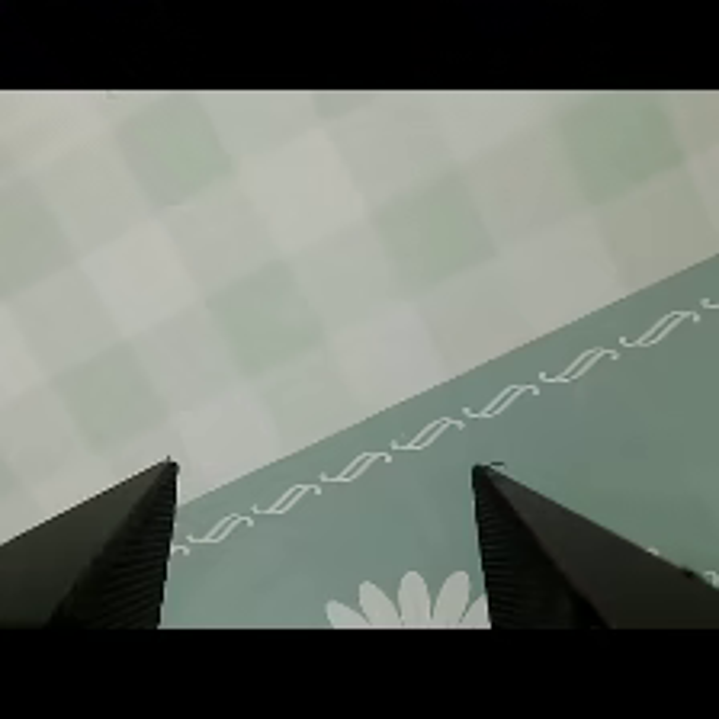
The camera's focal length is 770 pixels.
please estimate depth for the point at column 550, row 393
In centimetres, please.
33.0 cm
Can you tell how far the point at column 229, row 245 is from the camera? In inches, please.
12.8 in
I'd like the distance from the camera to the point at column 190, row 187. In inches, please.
12.6 in
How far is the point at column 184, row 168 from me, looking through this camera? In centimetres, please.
31.8 cm
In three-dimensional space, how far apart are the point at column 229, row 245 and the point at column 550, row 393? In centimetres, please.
15.0 cm
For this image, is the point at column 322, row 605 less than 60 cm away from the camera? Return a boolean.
True
